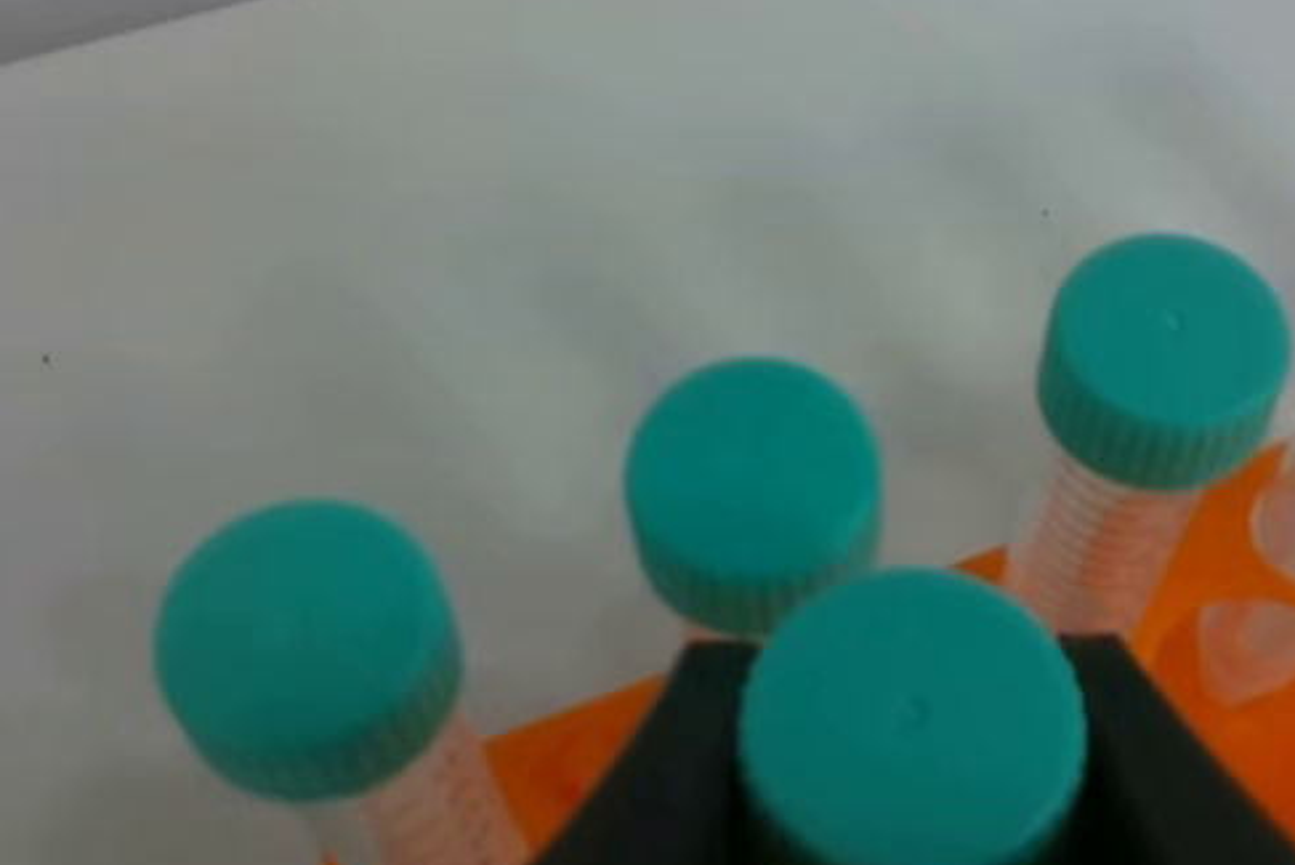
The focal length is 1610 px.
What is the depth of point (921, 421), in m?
0.277
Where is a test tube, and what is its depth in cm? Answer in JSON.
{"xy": [910, 754], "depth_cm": 9.0}
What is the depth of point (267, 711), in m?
0.112
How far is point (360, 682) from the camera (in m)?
0.113
